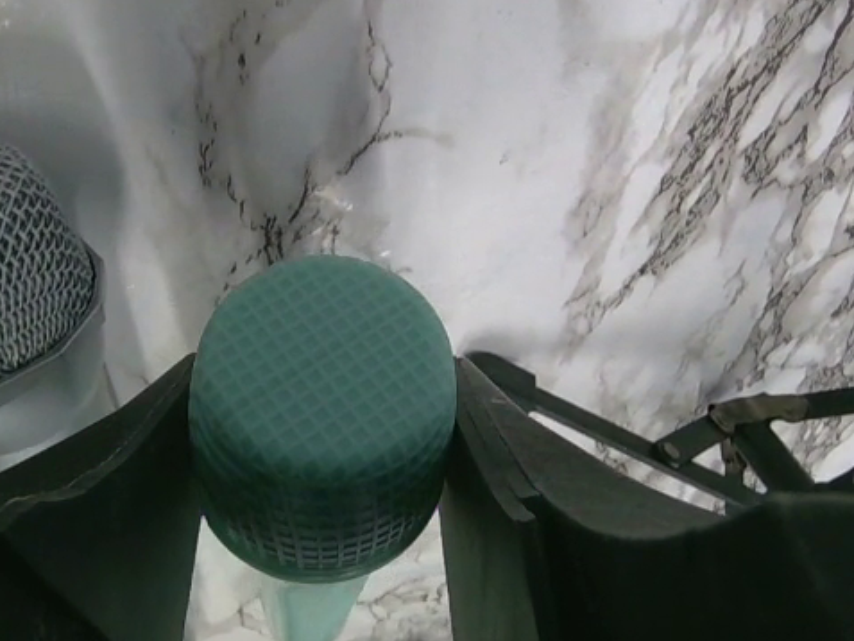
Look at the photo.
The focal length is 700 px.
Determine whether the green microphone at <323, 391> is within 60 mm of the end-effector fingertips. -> Yes.
